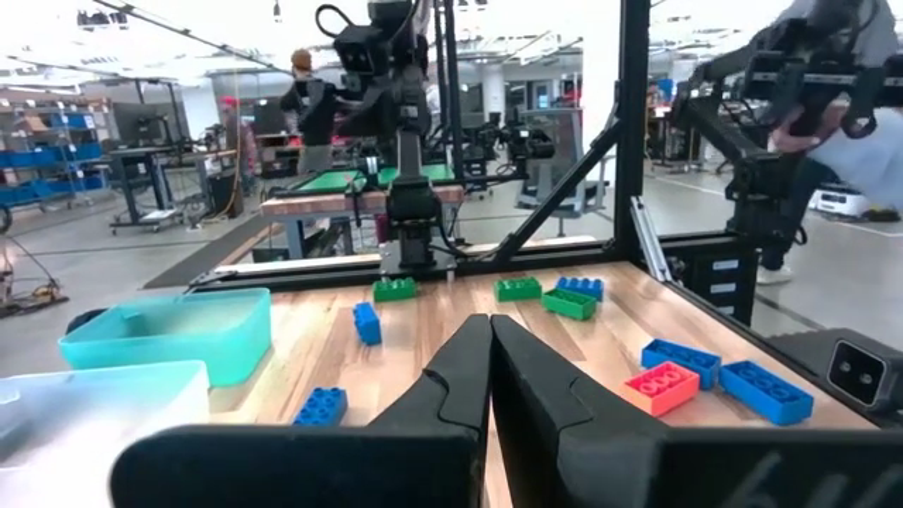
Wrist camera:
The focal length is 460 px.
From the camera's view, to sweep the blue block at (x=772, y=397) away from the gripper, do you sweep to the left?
no
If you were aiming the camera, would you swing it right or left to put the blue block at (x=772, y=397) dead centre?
right
